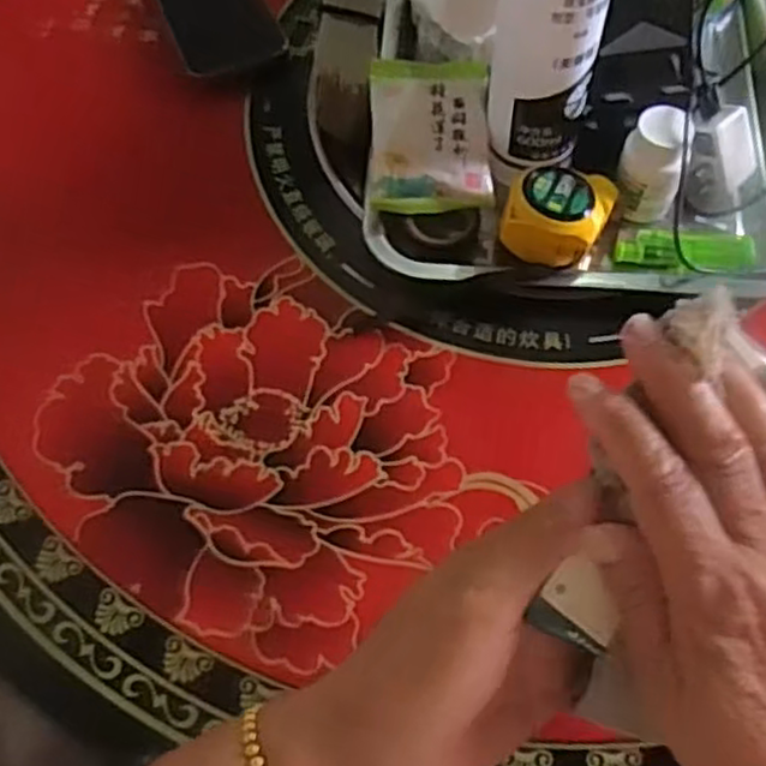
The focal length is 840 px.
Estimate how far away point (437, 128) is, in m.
0.514
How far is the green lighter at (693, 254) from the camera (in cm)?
52.9
